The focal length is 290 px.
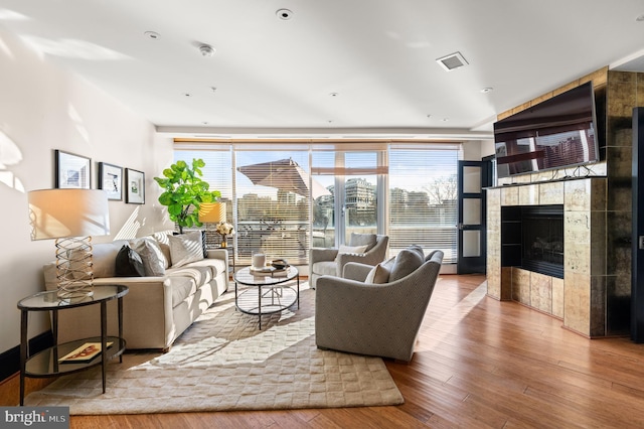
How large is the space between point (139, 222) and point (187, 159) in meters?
1.65

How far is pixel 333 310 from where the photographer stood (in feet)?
7.95

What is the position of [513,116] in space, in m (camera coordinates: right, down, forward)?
(2.44, -1.25, 3.71)

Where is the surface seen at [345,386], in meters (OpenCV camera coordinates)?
(0.16, 1.18, 2.01)

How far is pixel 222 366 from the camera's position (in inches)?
90.0

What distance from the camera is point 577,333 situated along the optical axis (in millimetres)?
2906

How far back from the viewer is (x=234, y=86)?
3180mm

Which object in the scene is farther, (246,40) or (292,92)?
(292,92)

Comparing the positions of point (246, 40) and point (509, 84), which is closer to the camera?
point (246, 40)

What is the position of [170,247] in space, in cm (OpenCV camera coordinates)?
(-206, 45, 398)

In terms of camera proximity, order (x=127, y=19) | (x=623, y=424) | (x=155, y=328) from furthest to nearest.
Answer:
(x=155, y=328) > (x=127, y=19) > (x=623, y=424)

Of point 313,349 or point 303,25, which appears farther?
point 313,349

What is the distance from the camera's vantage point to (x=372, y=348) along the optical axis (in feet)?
7.73

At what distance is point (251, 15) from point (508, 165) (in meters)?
3.58

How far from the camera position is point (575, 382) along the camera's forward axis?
2.08 metres

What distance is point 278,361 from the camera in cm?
235

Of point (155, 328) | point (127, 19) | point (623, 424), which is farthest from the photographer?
point (155, 328)

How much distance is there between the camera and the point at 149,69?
9.18ft

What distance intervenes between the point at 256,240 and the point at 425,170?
3.44m

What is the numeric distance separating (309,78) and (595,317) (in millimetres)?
3653

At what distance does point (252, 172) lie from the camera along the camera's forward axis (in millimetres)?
5391

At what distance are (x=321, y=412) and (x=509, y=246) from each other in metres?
3.46

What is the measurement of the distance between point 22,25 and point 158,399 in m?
2.85
